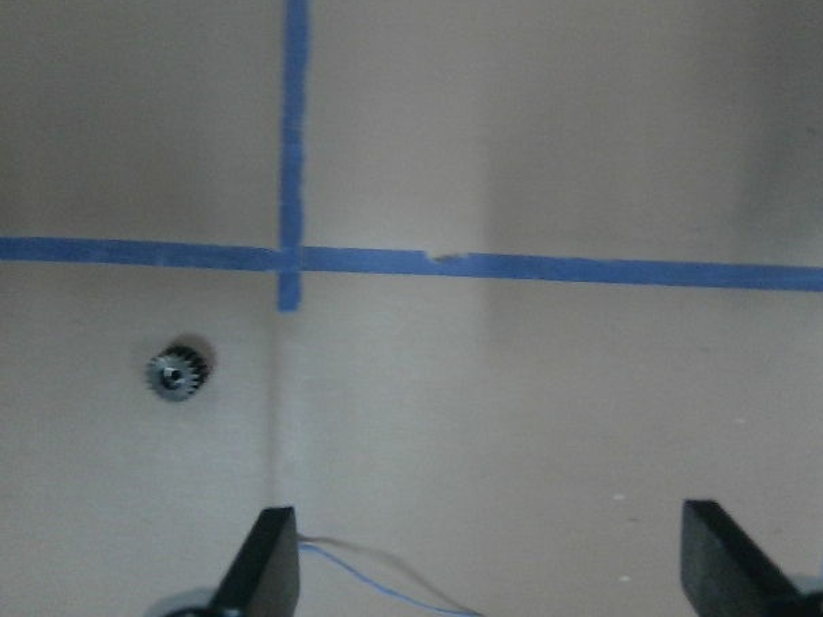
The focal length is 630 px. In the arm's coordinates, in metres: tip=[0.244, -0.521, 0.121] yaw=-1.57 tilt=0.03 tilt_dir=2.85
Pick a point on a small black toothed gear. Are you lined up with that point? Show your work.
Small black toothed gear: pixel (177, 372)
Where the gripper would land: (467, 379)
Offset right in the image ≈ -0.130 m
Offset up in the image ≈ 0.006 m
Image right, in the arm's axes = (cos(yaw), sin(yaw)) = (cos(-1.57), sin(-1.57)) = (0.001, -1.000)
Image up, in the arm's axes = (-sin(yaw), cos(yaw)) = (1.000, 0.001)
Move = offset right × image right + offset up × image up = -0.130 × (0.001, -1.000) + 0.006 × (1.000, 0.001) = (0.006, 0.130) m
Goal = tip + move = (0.244, -0.521) + (0.006, 0.130) = (0.250, -0.391) m
Length of the move = √(0.006² + 0.130²) = 0.130 m
Lined up (within 0.02 m)? 0.130 ≥ 0.02, so no
